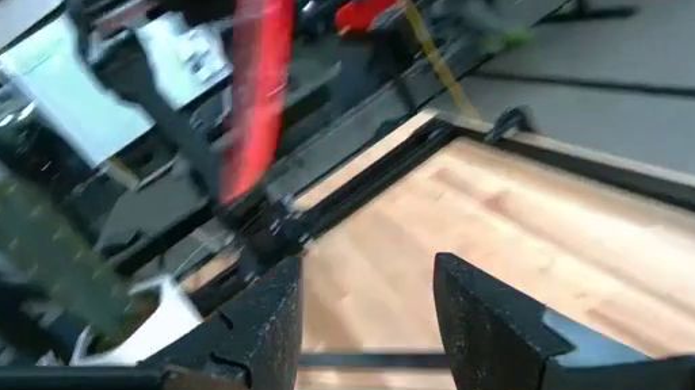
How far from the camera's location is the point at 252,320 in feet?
0.229

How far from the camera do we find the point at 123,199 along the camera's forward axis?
57.72 inches

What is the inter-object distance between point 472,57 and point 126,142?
2.721 metres

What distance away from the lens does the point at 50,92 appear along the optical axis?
2.938 metres

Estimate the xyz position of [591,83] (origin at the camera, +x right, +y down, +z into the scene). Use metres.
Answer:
(1.351, -0.620, 2.493)

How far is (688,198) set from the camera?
0.422 meters

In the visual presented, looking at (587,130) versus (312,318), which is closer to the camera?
(312,318)

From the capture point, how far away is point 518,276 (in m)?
0.462

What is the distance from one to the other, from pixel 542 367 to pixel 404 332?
0.437m

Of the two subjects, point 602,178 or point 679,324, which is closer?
point 679,324

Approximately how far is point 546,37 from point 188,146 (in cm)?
336.9

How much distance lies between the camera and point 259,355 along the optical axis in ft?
0.205

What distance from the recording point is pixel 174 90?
10.278 ft

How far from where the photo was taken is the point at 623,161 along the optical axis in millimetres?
502

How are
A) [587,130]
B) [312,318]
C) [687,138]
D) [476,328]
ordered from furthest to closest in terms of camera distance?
[587,130] > [687,138] > [312,318] > [476,328]

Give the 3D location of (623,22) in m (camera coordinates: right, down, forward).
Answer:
(1.775, -1.111, 2.894)

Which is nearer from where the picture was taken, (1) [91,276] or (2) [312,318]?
(1) [91,276]

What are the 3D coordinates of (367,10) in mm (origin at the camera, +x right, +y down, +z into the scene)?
(125, -1158, 2764)

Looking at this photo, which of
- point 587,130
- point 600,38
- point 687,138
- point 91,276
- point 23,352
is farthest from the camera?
point 600,38

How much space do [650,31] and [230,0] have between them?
9.983 feet

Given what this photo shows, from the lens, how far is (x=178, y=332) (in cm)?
51.7

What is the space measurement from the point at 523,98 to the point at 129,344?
8.966 feet

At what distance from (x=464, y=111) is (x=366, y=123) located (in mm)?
917
